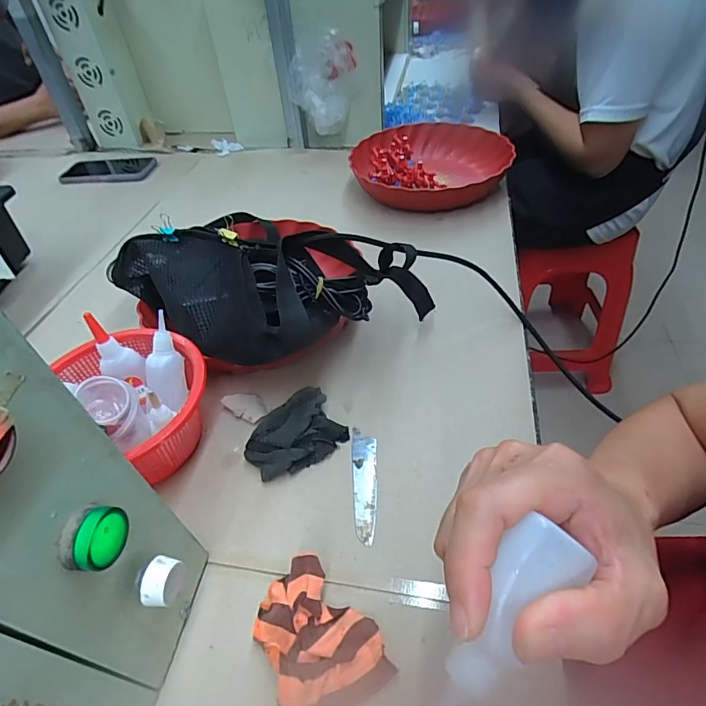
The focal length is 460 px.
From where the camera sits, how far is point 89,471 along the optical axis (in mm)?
219

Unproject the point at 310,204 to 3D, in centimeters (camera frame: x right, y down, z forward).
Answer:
(-7.7, -26.7, 82.6)

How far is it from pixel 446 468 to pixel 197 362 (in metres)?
0.23

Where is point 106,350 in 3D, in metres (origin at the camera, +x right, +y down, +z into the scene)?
(-0.220, -0.002, 0.409)

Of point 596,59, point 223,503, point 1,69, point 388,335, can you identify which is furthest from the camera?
point 1,69

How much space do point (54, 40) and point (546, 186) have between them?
912 mm

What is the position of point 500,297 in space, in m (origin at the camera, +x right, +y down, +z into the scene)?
(0.159, -0.060, 0.495)

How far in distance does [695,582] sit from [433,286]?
333mm

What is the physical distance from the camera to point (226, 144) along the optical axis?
2.922 ft

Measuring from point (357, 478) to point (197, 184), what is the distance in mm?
626

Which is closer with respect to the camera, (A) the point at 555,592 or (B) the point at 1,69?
(A) the point at 555,592

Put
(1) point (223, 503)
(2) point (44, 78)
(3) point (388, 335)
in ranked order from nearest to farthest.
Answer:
(1) point (223, 503) → (3) point (388, 335) → (2) point (44, 78)

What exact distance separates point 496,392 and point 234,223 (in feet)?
1.24

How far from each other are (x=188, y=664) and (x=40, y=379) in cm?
21.9

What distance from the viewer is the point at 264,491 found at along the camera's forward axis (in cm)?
37.9

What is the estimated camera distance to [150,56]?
0.89 m

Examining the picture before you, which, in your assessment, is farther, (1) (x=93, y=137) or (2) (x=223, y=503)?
(1) (x=93, y=137)

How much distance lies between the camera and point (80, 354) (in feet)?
1.35

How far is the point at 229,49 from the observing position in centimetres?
78.4

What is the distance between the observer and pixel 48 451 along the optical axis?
195 millimetres

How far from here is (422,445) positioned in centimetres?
40.3

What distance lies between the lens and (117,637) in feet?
0.81

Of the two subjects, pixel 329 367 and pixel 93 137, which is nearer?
pixel 329 367
